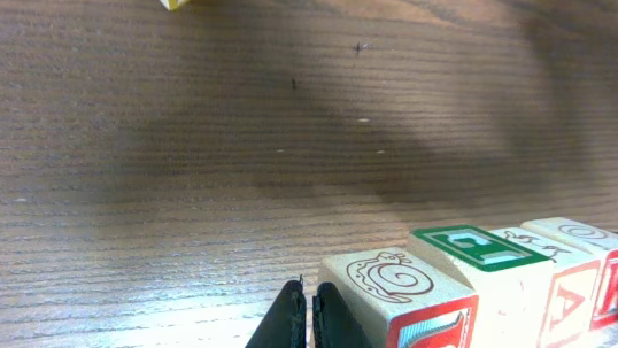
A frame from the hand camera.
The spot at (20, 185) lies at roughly 14 cm from the camera.
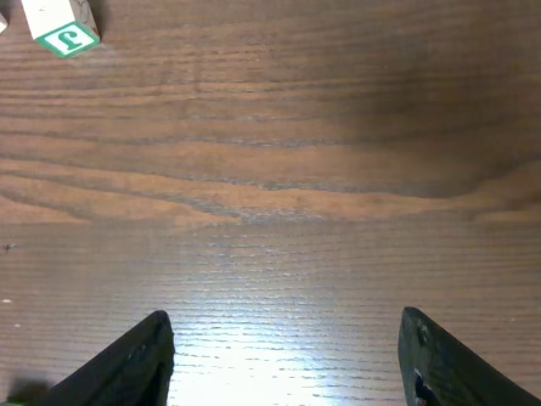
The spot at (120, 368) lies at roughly 7 cm from the camera.
